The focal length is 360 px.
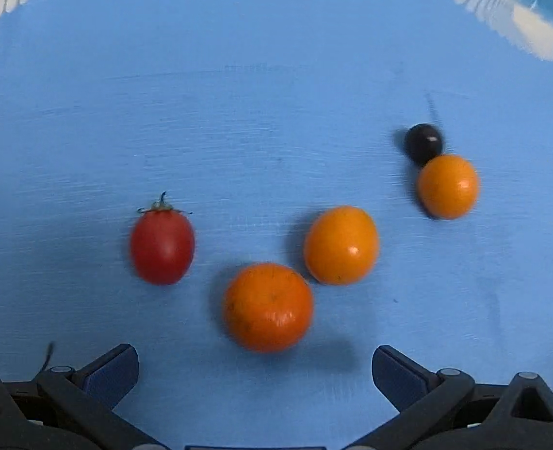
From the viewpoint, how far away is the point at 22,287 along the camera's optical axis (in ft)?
0.482

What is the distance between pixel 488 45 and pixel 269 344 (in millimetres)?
374

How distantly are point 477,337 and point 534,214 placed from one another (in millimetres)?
122

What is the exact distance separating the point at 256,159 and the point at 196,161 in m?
0.033

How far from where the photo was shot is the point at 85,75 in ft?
0.648

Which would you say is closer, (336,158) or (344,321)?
(344,321)

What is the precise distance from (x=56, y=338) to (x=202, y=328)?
0.072 meters

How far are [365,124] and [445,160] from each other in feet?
0.183

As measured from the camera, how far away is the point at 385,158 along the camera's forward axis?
0.702ft

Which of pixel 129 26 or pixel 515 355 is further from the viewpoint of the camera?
pixel 129 26

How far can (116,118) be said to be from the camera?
190 millimetres

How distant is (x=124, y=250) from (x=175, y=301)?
0.118 feet

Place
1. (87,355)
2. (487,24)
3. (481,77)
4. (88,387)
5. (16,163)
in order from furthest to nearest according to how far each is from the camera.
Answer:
(487,24) > (481,77) > (16,163) > (87,355) > (88,387)

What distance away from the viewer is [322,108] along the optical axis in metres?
0.218

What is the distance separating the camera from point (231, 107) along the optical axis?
206 mm

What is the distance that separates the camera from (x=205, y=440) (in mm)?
139

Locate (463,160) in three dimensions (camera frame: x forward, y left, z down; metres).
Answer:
(0.191, -0.111, -0.040)

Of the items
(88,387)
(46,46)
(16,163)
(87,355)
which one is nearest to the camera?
(88,387)

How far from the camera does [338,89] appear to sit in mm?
228

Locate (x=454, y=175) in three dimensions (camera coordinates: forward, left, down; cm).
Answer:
(18.7, -10.1, -3.0)

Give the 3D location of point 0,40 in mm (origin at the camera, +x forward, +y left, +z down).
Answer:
(199, 217, -158)

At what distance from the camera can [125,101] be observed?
0.640 ft

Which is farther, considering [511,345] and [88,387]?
[511,345]
